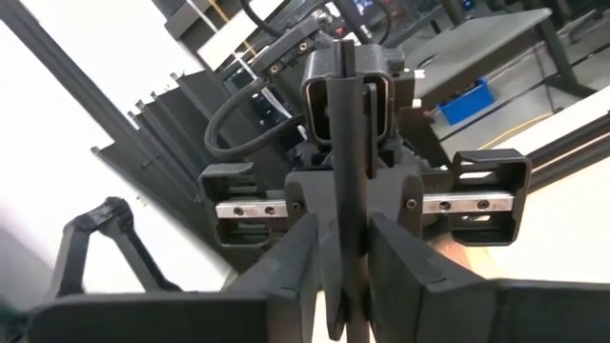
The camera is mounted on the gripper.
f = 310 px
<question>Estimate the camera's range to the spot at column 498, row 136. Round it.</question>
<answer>2.2m</answer>
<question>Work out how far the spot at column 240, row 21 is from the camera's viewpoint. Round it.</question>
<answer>3.1m</answer>
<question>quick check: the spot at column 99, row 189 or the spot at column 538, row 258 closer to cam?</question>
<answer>the spot at column 538, row 258</answer>
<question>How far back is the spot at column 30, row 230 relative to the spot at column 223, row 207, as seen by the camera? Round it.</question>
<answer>2.5m</answer>
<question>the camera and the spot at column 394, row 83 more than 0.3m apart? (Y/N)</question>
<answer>N</answer>
